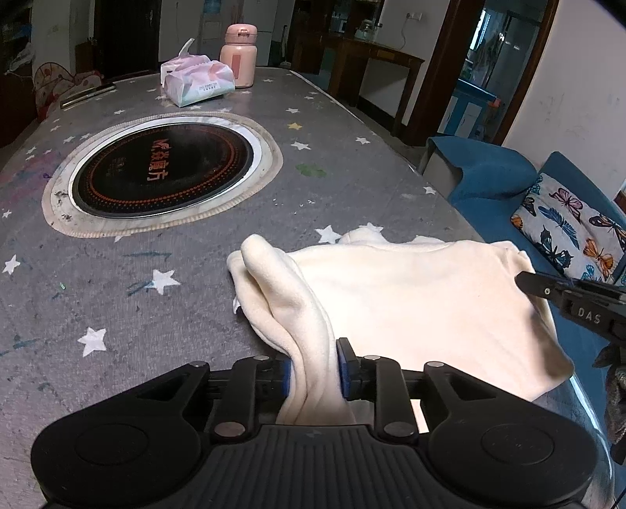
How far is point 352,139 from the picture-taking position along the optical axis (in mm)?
407

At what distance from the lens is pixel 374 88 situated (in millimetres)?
2325

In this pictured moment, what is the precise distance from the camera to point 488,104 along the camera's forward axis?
7.636 ft

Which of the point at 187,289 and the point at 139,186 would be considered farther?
the point at 139,186

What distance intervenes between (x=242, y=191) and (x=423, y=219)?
0.20 metres

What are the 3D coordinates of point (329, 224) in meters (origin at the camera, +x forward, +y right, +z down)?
(0.262, 0.013, -0.046)

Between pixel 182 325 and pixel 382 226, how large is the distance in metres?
0.20

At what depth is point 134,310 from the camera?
170 mm

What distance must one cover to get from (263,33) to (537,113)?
3.63m

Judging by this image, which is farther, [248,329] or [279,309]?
[248,329]

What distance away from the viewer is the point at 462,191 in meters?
0.96

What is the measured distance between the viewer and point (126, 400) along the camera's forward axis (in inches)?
2.45

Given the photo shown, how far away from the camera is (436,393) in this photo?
7.5 cm

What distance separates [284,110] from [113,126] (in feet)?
0.99

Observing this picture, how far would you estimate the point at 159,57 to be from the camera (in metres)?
2.82

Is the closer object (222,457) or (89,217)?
(222,457)

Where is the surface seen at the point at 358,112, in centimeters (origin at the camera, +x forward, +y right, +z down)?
(256.3, 43.8, -162.6)

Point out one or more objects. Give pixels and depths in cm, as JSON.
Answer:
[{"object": "tissue pack", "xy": [199, 84], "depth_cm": 40.3}, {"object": "round black induction hob", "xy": [164, 171], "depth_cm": 28.4}, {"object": "cream fleece garment", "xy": [411, 297], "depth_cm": 18.9}, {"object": "grey star-patterned table", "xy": [187, 297], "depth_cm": 18.6}, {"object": "pink flask", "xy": [238, 54], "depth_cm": 45.3}]
